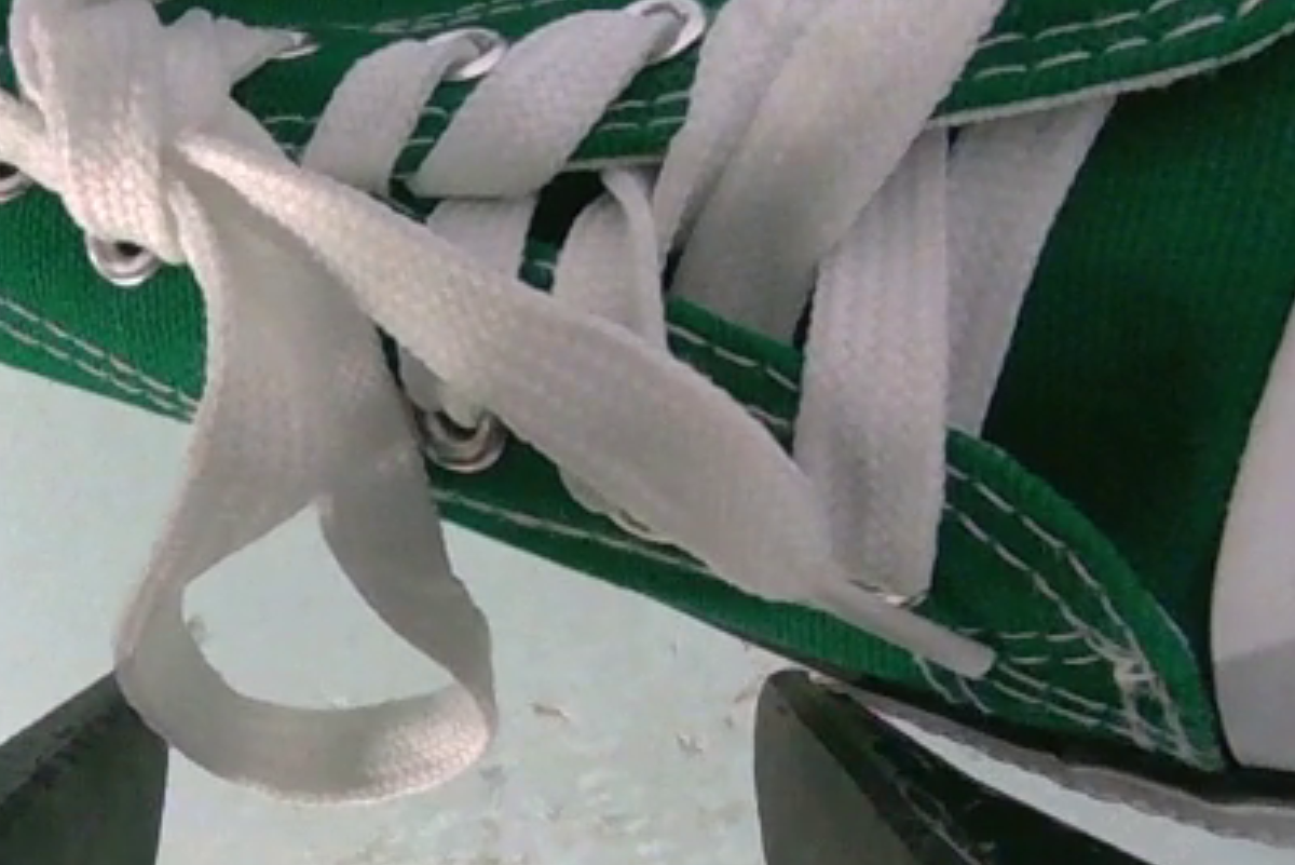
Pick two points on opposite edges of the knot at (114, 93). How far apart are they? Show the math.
True size ~ 1.8 cm
Opposite edges: (74, 221), (144, 2)
Size in the image = sqrt((144 - 74)**2 + (221 - 2)**2) = 230 px
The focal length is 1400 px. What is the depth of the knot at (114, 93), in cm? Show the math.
Distance = focal length * true size / size in the image = 1400 * 1.8 / 230 = 11.0 cm
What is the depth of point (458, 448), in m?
0.108
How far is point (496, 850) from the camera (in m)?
0.188
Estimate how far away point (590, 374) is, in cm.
9.2
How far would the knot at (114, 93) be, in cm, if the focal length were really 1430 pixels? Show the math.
Distance = focal length * true size / size in the image = 1430 * 1.8 / 230 = 11.2 cm
